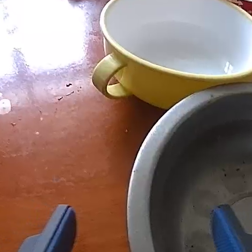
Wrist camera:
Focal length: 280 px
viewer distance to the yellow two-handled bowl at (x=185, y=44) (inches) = 8
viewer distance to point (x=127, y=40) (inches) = 8
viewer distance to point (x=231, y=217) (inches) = 4
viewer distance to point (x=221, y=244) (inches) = 4
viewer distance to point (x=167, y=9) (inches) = 8
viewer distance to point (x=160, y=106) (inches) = 7
